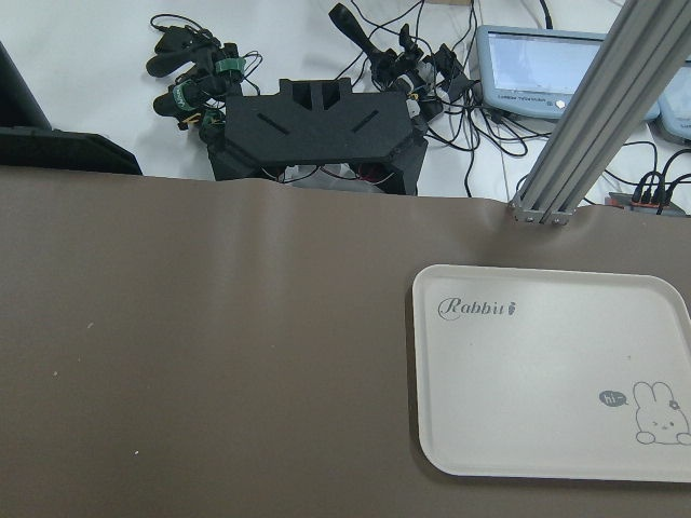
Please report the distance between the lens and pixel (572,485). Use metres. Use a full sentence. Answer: The distance from the camera to pixel (572,485) is 0.466 meters.
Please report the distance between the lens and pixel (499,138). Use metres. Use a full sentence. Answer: The distance from the camera to pixel (499,138) is 0.835 meters.
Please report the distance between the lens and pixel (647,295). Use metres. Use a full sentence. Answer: The distance from the camera to pixel (647,295) is 0.573 meters.
